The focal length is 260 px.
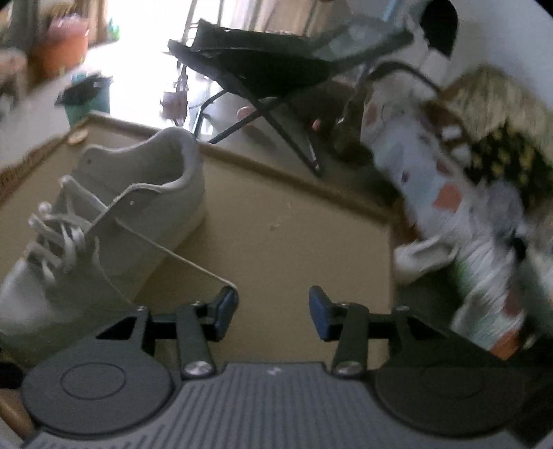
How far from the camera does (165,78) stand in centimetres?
138.5

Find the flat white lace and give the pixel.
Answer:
[165, 250]

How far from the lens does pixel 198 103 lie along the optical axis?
4.069 ft

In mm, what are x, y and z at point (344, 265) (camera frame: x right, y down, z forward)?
(70, 34, 253)

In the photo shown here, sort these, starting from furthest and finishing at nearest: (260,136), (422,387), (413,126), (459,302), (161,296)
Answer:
(260,136)
(413,126)
(459,302)
(161,296)
(422,387)

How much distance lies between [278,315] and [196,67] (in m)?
0.782

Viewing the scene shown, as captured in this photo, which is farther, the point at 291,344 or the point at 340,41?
the point at 340,41

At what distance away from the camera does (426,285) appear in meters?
0.547

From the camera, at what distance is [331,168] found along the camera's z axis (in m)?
1.146

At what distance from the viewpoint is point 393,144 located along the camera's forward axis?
79.5cm

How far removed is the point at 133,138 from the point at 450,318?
737mm

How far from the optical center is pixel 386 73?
0.986 m

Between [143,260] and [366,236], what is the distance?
9.22 inches

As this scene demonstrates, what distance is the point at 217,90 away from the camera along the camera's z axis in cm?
137.7

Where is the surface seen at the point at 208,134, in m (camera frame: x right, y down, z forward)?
(-0.296, -0.437, 1.065)

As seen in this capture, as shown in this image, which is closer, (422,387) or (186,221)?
(422,387)

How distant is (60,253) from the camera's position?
0.387 ft

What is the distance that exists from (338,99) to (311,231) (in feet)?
3.997
